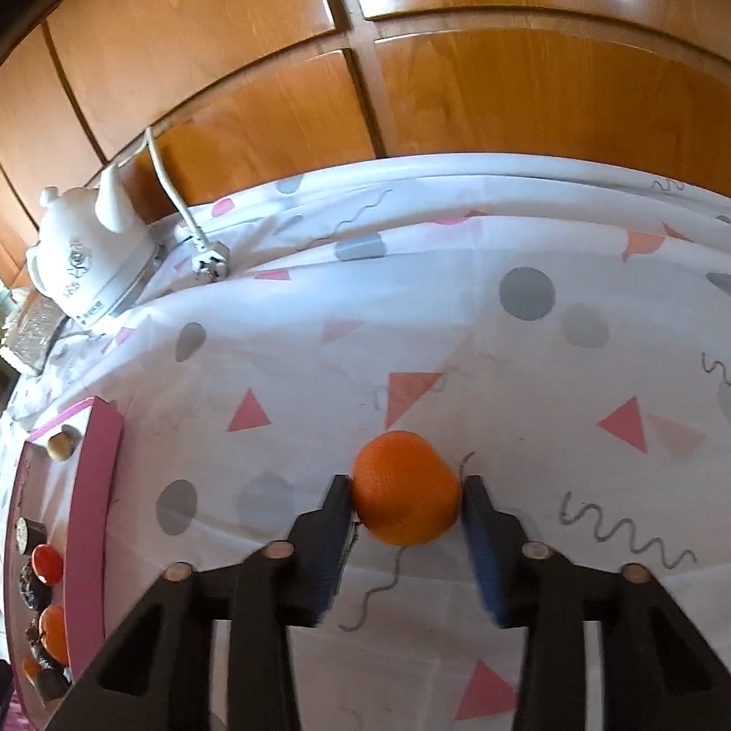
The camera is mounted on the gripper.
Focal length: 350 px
The real-world width of the orange at (406,493) is close to 3cm.
Relative to the camera, the cloth at (640,353) sits at a depth of 15cm.
In this image, the depth of the orange at (406,493) is roughly 10cm.
